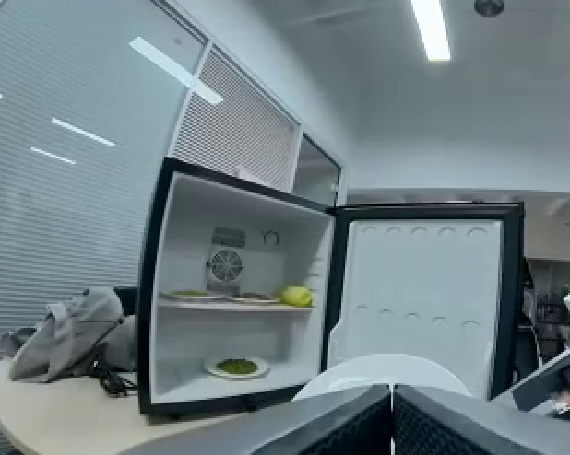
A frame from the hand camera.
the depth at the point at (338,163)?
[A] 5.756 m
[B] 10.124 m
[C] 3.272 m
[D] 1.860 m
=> C
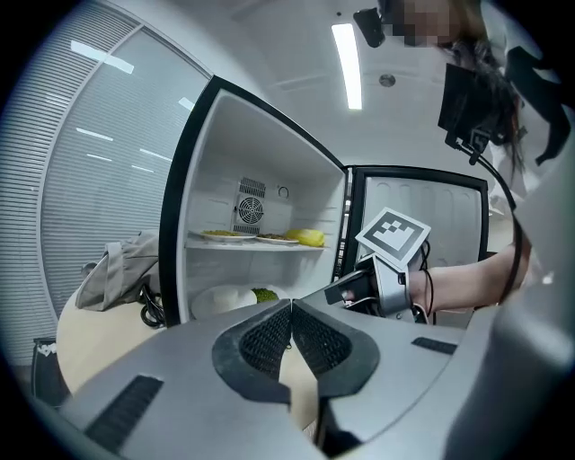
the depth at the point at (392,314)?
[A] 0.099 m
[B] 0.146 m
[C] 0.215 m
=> A
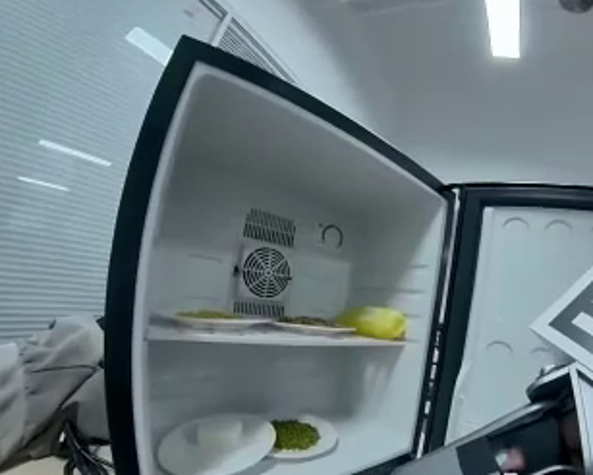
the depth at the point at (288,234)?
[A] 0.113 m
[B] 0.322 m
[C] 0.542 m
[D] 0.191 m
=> C
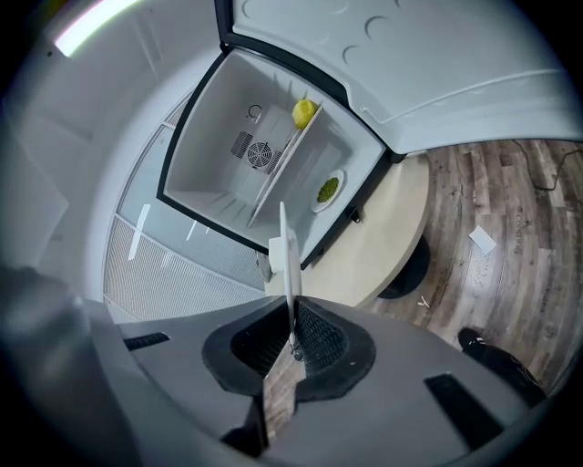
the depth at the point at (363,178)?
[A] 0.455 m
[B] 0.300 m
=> B
